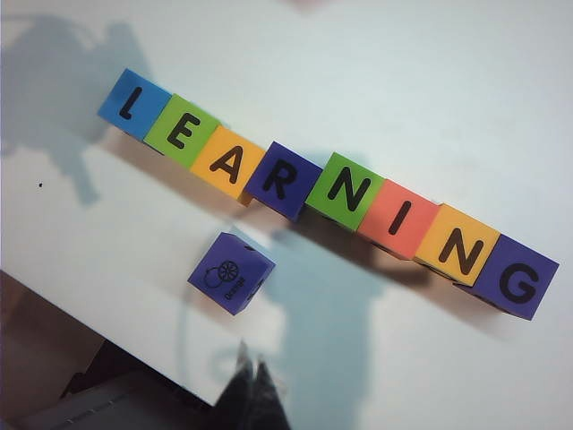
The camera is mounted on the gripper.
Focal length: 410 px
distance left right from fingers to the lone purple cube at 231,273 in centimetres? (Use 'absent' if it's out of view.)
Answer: 4.7 left
